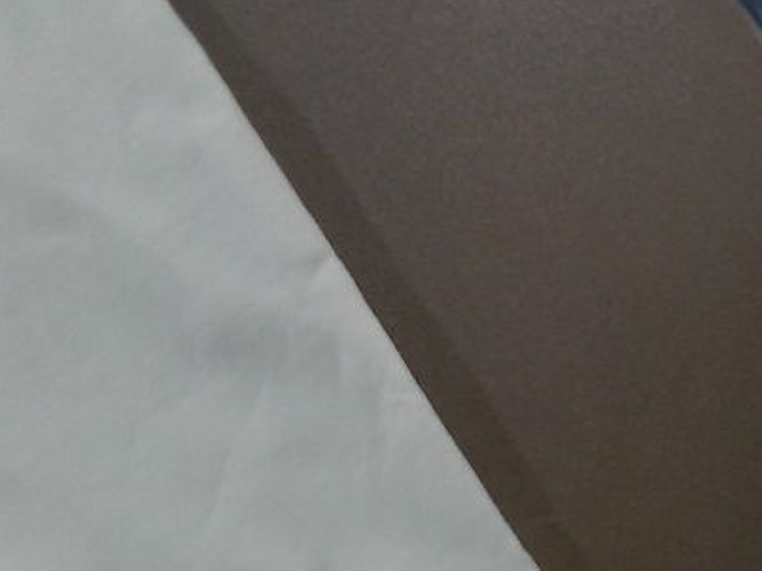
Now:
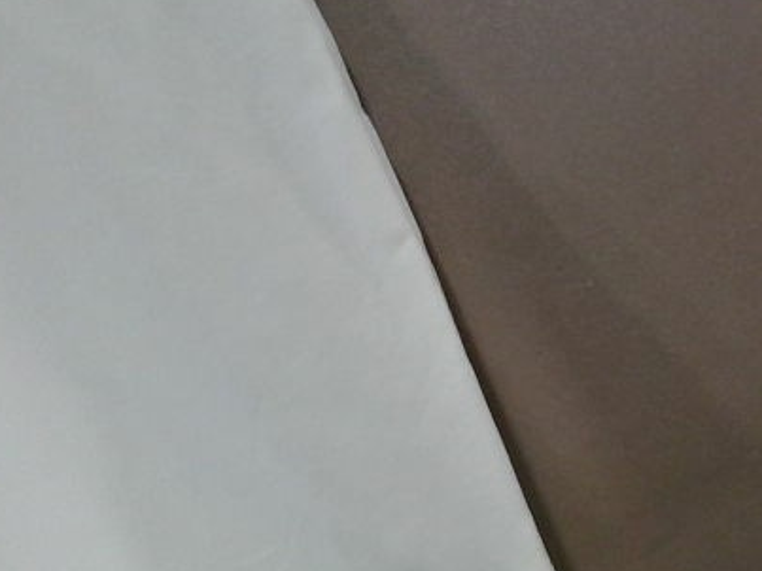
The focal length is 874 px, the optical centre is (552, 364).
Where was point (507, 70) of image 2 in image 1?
[448, 265]
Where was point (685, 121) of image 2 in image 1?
[660, 323]
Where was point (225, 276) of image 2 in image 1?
[117, 516]
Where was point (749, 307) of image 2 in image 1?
[750, 547]
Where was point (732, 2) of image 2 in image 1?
[708, 184]
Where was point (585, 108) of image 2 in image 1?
[541, 308]
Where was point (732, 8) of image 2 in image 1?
[708, 190]
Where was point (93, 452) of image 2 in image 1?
out of view
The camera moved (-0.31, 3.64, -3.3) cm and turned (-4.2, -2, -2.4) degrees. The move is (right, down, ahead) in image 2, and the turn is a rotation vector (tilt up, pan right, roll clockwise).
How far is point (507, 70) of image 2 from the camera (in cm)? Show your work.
Same point in image 1: (448, 265)
Lens distortion: small
With the camera's turn undone = (448, 265) rotated by (4.2, 2, 2.4) degrees = (483, 196)
Disparity in y = 196 - 70 = 126 px
Pixels from centre = 196 - 364 = -168 px
Depth = (focal length × move down - pixels from centre × move ahead) / disparity = (874 × 3.64 - (-168) × (-3.3)) / 126 = (3181.36 - 554.4) / 126 = 2626.96 / 126 = 20.8 cm
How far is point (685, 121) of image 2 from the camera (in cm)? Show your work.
Same point in image 1: (660, 323)
Lens distortion: small
With the camera's turn undone = (660, 323) rotated by (4.2, 2, 2.4) degrees = (695, 263)
Disparity in y = 263 - 121 = 142 px
Pixels from centre = 263 - 364 = -101 px
Depth = (focal length × move down - pixels from centre × move ahead) / disparity = (874 × 3.64 - (-101) × (-3.3)) / 142 = (3181.36 - 333.3) / 142 = 2848.06 / 142 = 20.1 cm
